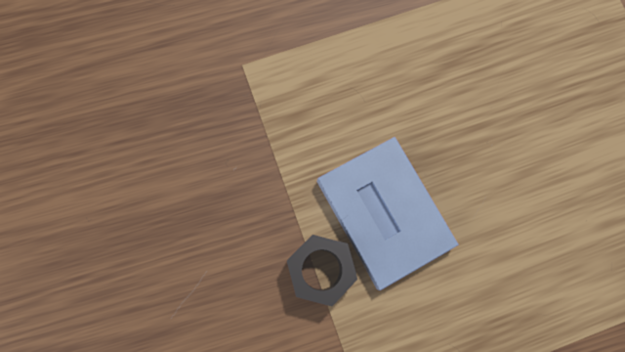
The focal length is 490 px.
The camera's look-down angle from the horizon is 80 degrees.
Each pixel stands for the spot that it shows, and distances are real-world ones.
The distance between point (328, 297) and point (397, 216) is 0.067 m.
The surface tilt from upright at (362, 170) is 90 degrees.
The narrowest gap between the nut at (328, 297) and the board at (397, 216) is 0.004 m.
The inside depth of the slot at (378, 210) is 0.004 m.
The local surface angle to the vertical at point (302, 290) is 90 degrees.
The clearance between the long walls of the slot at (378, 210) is 0.012 m.
